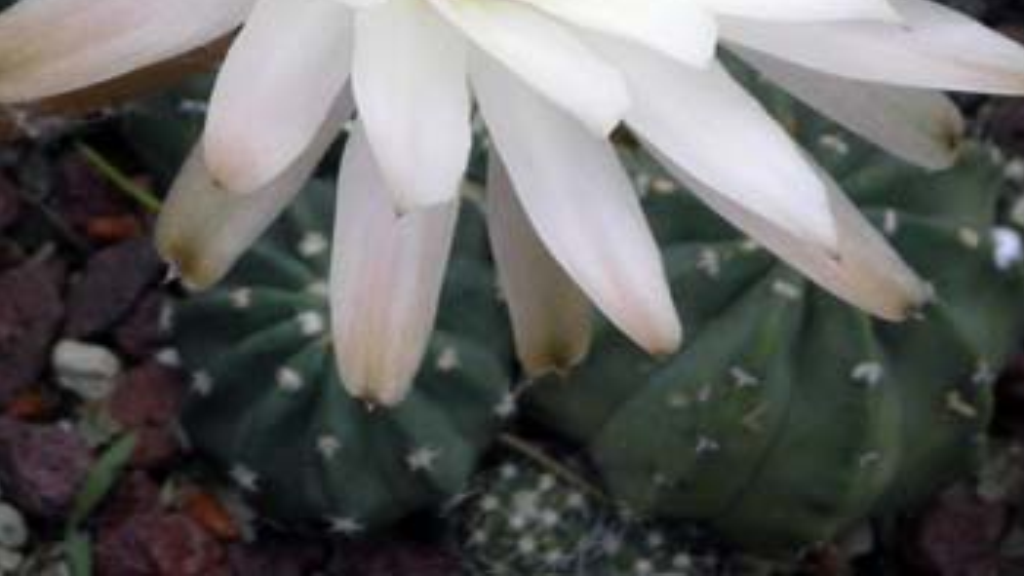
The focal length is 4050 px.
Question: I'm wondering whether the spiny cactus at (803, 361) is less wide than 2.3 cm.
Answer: no

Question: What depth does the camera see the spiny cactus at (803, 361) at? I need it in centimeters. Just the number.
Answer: 47.0

